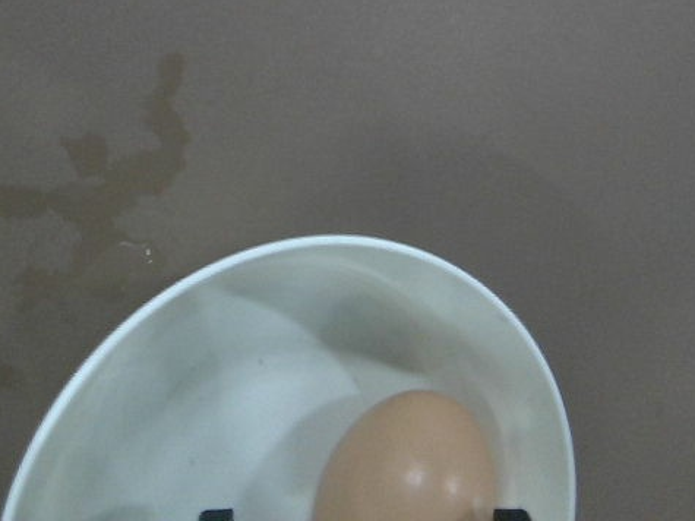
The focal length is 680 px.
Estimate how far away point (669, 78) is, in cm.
22.6
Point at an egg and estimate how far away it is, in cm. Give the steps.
Pixel: (411, 461)
Opposite edges: (331, 455), (490, 455)
Apparent size = 490 − 331 = 159 px
Actual size ≈ 3.8 cm
Depth = focal length × actual size / apparent size = 680 × 3.8 / 159 = 16.3 cm
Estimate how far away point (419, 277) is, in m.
0.170
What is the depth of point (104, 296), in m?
0.162
